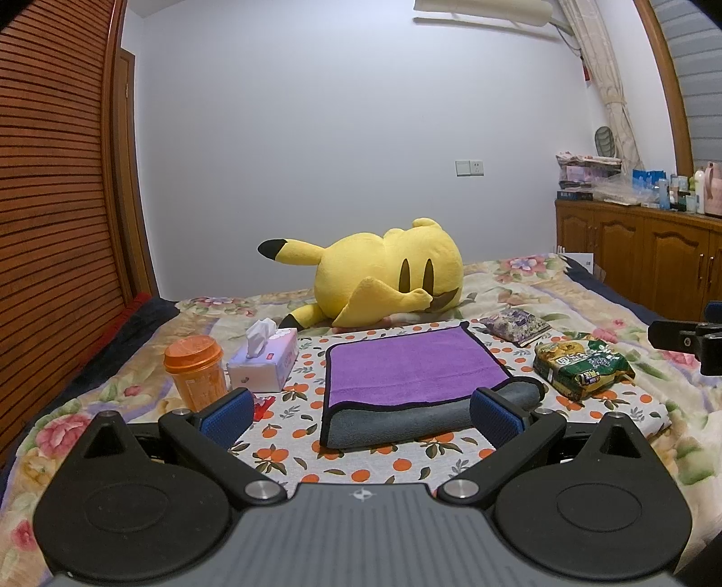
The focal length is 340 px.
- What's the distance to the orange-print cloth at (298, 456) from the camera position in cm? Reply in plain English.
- The range from the camera to the orange-print cloth at (298, 456) is 37 cm.
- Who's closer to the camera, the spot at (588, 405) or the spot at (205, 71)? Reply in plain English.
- Of the spot at (588, 405) and the spot at (205, 71), the shallower in depth is the spot at (588, 405).
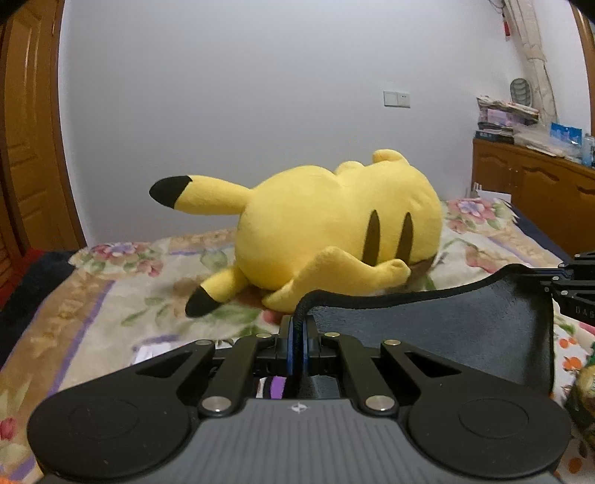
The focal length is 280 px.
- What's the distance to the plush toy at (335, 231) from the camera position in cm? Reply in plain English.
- The range from the camera to the plush toy at (335, 231) is 41 cm.
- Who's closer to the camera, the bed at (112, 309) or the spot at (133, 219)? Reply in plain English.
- Of the bed at (112, 309) and the spot at (133, 219), the shallower in depth is the bed at (112, 309).
